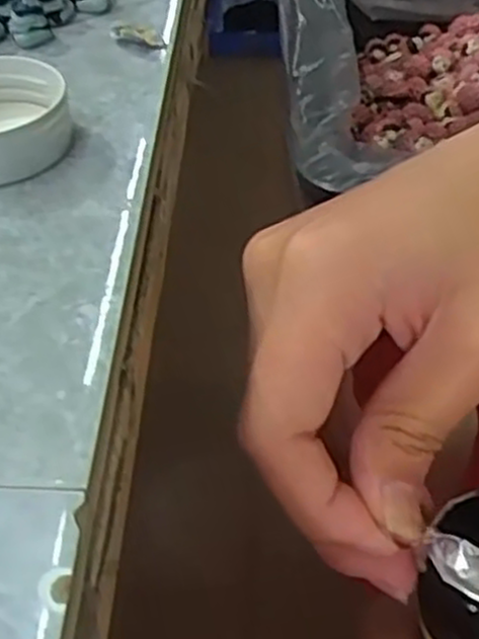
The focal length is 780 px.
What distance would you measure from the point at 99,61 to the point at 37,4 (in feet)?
0.098

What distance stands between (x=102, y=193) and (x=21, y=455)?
72 mm

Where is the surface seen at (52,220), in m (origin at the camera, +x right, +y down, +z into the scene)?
(-0.041, -0.022, 0.169)

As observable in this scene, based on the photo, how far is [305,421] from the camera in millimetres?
171

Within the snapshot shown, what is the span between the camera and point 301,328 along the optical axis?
6.52 inches

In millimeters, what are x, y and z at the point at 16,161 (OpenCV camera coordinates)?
(-50, -36, 174)

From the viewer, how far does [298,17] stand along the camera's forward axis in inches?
20.70

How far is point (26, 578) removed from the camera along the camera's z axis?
0.364 feet

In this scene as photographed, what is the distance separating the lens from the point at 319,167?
0.408 meters

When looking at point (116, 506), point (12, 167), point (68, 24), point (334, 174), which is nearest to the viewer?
point (116, 506)

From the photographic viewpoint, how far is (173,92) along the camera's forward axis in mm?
226

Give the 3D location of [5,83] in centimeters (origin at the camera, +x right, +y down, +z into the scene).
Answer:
(-6.0, -6.1, 19.8)

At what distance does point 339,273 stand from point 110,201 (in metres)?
0.053

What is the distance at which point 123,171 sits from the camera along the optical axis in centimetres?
18.3

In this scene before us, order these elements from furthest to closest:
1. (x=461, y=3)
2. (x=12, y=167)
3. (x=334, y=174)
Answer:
(x=461, y=3)
(x=334, y=174)
(x=12, y=167)

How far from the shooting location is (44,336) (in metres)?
0.144

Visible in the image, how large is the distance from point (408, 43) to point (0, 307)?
614 mm

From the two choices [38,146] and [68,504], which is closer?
[68,504]

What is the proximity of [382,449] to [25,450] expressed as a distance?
0.294ft

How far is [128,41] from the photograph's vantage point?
0.750 ft

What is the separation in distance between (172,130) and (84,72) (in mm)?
31

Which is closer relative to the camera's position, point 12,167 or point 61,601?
point 61,601

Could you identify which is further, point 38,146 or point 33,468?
point 38,146
